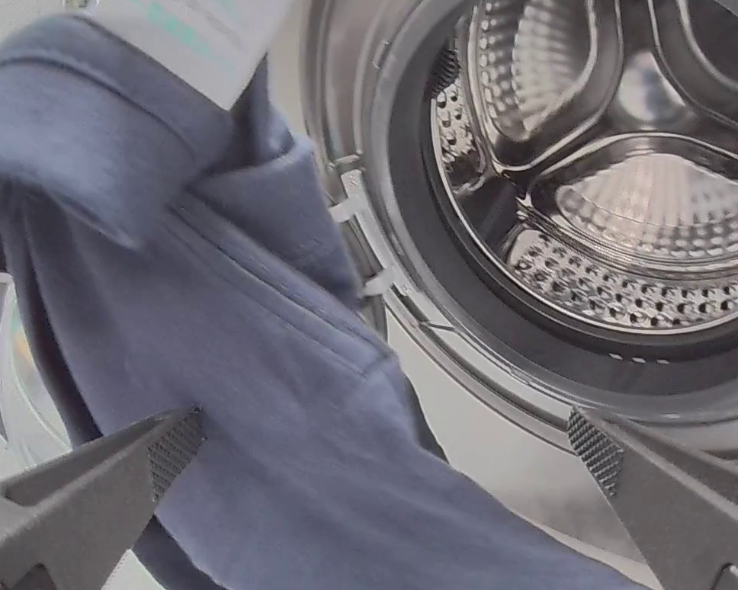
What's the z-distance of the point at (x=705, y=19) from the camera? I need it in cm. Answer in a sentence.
The camera sees the point at (x=705, y=19) at a depth of 24.6 cm.

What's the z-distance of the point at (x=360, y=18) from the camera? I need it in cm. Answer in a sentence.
The camera sees the point at (x=360, y=18) at a depth of 21.8 cm.

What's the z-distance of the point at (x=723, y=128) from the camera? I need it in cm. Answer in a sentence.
The camera sees the point at (x=723, y=128) at a depth of 30.3 cm.

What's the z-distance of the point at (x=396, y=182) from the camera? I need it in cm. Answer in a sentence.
The camera sees the point at (x=396, y=182) at a depth of 30.5 cm.

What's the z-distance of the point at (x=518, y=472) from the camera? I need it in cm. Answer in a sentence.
The camera sees the point at (x=518, y=472) at a depth of 44.2 cm.

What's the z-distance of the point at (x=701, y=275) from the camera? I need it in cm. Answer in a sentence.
The camera sees the point at (x=701, y=275) at a depth of 38.8 cm.

